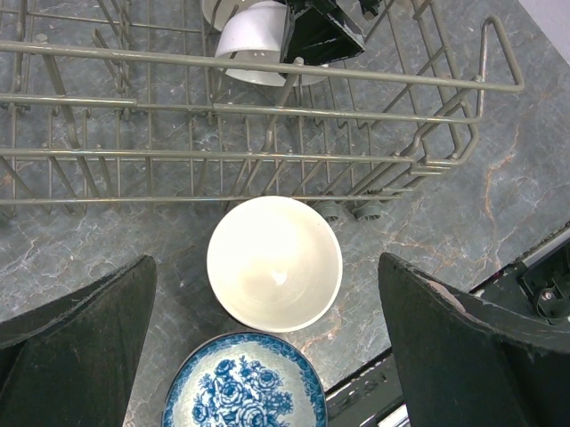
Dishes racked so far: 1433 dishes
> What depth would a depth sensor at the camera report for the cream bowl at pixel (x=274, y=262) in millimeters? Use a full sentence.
The cream bowl at pixel (x=274, y=262) is at a depth of 369 mm.
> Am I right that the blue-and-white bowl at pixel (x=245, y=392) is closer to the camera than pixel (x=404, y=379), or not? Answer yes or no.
no
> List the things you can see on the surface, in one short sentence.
There is a wire rack with some dishes in it, a plain bowl, and a dish with a painted pattern.
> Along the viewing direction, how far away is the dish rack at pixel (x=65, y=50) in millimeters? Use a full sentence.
The camera is separated from the dish rack at pixel (x=65, y=50) by 165 mm.
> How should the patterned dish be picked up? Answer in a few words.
Gently, by the rim.
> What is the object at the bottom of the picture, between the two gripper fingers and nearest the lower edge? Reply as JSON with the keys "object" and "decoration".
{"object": "round dish", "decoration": "blue flowers"}
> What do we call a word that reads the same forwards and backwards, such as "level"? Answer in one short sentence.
A word like that is called a palindrome.
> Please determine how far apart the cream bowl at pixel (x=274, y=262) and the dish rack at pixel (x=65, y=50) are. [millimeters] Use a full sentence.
The Euclidean distance from the cream bowl at pixel (x=274, y=262) to the dish rack at pixel (x=65, y=50) measures 251 mm.
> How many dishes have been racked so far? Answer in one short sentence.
So far, 1433 dishes have been racked.
